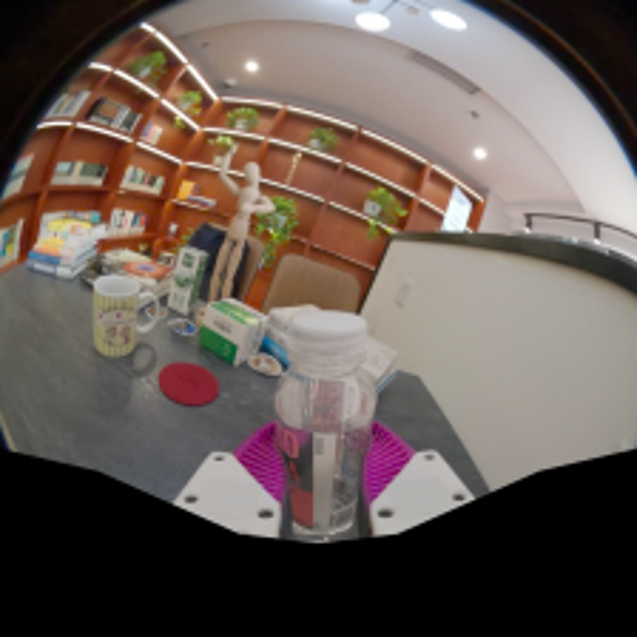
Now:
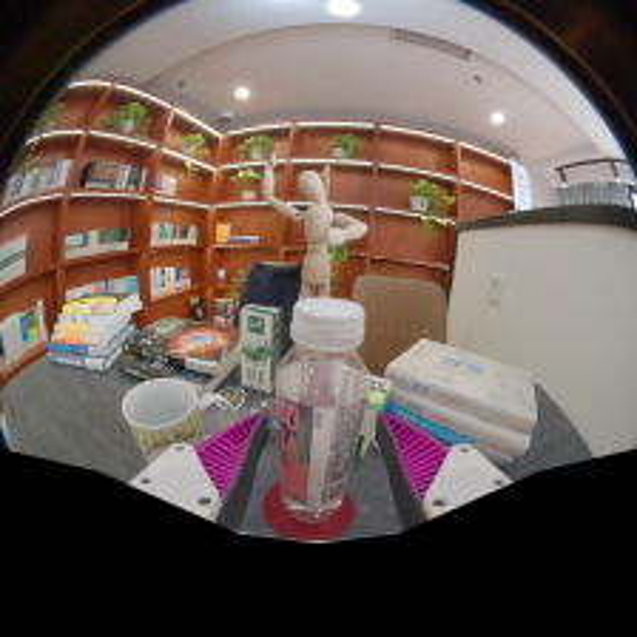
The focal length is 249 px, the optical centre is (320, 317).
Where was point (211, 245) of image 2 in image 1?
[171, 200]
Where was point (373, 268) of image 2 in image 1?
[311, 255]
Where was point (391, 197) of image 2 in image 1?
[347, 196]
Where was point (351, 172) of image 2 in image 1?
[318, 163]
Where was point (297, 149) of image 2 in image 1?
[277, 130]
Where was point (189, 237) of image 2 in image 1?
[154, 187]
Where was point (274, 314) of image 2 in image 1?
[202, 256]
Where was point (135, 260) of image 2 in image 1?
[103, 197]
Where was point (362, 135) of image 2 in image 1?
[342, 133]
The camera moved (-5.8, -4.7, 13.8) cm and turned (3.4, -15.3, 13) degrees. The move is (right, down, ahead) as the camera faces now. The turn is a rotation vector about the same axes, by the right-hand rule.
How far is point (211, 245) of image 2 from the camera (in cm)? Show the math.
In image 1: (171, 200)
Lens distortion: too large to triangulate
Estimated depth ≈ 232.3 cm
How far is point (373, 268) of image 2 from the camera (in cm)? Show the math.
In image 1: (311, 255)
Lens distortion: small
With the camera's turn undone = (311, 255) rotated by (-3.4, 15.3, -13) degrees = (365, 265)
Shift in x = 365 − 373 = -8 px, too small to triangulate
Estimated depth ≈ 222.8 cm
